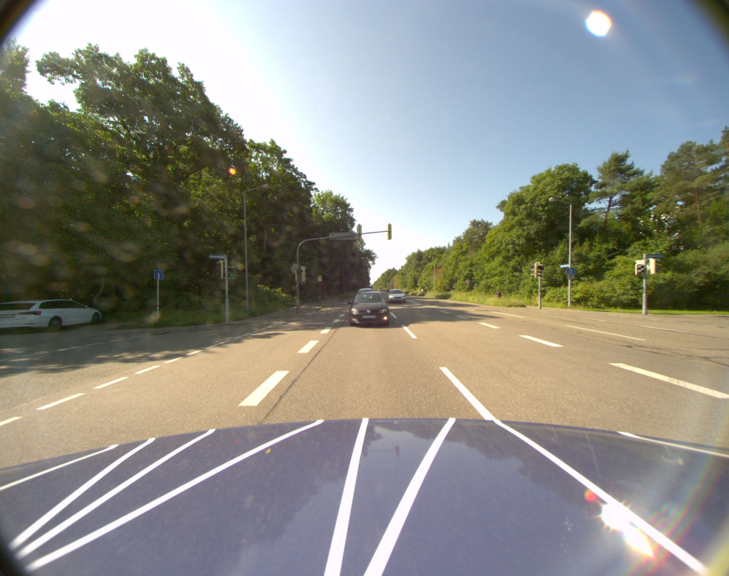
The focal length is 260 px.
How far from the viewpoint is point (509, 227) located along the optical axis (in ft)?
99.5

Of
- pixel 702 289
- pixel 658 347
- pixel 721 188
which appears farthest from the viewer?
pixel 721 188

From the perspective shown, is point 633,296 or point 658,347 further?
point 633,296

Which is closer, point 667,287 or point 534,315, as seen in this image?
point 534,315

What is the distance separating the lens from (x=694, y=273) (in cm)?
1804

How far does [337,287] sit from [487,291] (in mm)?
30447

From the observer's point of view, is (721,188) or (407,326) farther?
(721,188)

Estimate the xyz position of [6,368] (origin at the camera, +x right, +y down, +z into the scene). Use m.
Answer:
(-8.14, 1.75, 5.81)

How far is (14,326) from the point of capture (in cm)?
1009

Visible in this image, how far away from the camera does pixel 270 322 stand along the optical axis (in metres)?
14.1

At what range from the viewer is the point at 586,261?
22823 mm

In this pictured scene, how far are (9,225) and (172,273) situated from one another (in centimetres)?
971

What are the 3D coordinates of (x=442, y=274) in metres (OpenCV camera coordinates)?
(16.65, -3.58, 55.63)

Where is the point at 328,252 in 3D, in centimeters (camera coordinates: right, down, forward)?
(-712, -721, 4888)

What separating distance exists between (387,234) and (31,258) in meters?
19.2

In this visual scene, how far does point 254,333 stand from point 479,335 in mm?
8497

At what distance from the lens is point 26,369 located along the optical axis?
18.8ft

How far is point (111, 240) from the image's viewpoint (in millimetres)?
14691

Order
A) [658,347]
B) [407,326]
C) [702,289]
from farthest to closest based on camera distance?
[702,289]
[407,326]
[658,347]

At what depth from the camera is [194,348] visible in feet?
25.1

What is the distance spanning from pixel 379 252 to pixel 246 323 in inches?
2632

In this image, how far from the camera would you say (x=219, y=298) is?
2186cm

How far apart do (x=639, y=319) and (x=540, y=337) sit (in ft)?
33.7
